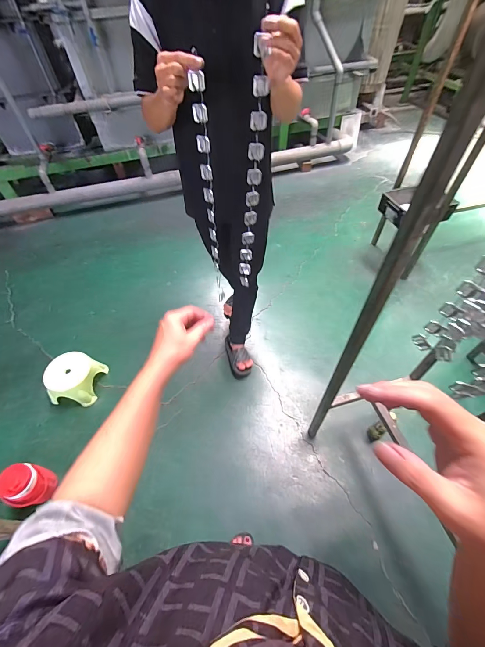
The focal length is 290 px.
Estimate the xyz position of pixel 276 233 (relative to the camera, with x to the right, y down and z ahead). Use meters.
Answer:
(0.264, -0.707, 2.266)

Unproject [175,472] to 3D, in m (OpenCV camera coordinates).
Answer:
(-0.301, 0.664, 1.285)

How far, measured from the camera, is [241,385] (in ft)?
4.78

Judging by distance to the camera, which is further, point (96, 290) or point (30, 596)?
point (96, 290)

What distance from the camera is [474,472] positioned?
0.604 ft

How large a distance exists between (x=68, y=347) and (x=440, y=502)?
195.8 cm

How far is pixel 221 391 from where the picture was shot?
145.5 centimetres

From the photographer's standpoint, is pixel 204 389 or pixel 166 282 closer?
pixel 204 389

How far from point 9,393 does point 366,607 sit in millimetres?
1882

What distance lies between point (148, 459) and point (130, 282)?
3.802 feet

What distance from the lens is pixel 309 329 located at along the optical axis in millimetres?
1715

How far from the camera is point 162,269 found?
2.11m

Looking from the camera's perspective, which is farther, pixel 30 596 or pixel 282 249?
pixel 282 249

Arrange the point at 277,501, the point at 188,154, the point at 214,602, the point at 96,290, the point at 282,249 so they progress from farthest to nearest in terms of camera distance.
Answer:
1. the point at 282,249
2. the point at 96,290
3. the point at 277,501
4. the point at 188,154
5. the point at 214,602

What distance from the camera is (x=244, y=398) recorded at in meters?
1.43

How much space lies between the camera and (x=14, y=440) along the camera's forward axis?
4.699 feet

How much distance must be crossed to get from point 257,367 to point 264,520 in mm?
679

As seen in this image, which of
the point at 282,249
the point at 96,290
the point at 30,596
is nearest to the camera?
the point at 30,596

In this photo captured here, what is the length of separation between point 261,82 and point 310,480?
1.34 m

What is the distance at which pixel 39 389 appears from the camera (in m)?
1.57

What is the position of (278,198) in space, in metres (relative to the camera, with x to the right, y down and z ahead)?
(0.314, -1.083, 2.496)

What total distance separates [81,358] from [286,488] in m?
1.16

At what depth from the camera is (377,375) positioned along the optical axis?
1608 millimetres
